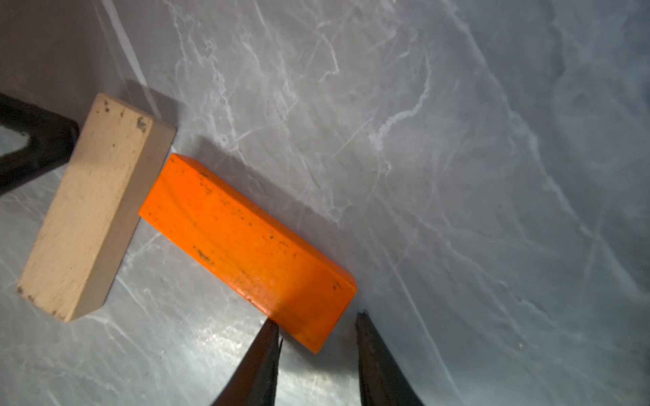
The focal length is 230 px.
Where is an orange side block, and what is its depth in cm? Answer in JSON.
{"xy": [249, 250], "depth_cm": 9.0}
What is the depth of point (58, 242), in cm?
10.0
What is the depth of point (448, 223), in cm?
9.7
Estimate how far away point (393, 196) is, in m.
0.10
